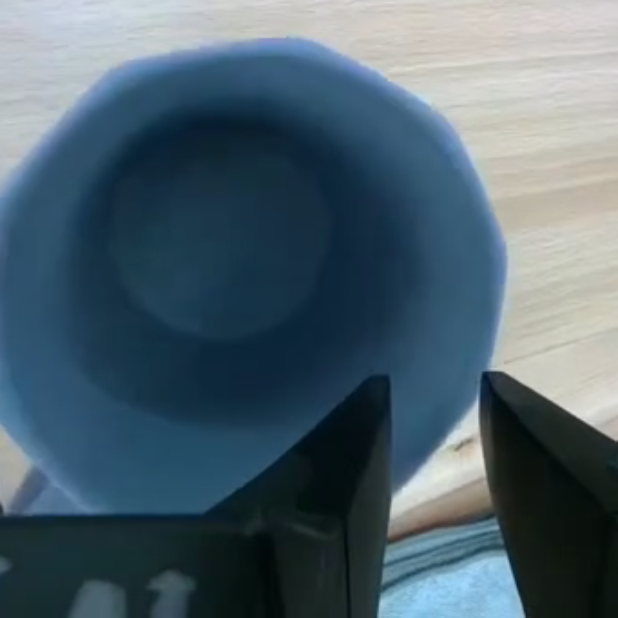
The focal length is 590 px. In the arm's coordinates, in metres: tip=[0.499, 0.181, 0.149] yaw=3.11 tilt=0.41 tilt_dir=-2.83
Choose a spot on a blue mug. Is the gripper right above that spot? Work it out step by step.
Blue mug: at (238, 274)
Spot straight below the gripper: (330, 318)
Gap right in the image ~ -0.022 m
Gap up in the image ~ 0.011 m
Image right, in the arm's axes = (cos(yaw), sin(yaw)) = (cos(3.11), sin(3.11)) = (-1.000, 0.032)
Image up, in the arm's axes = (-sin(yaw), cos(yaw)) = (-0.032, -1.000)
Move = gap right * image right + gap up * image up = -0.022 * (-1.000, 0.032) + 0.011 * (-0.032, -1.000) = (0.022, -0.012) m
Target = tip + move = (0.499, 0.181) + (0.022, -0.012) = (0.521, 0.169) m
Distance to move = sqrt(0.022**2 + (-0.012)**2) = 0.025 m
Lined up (within 0.02 m)? 0.025 >= 0.02, so no
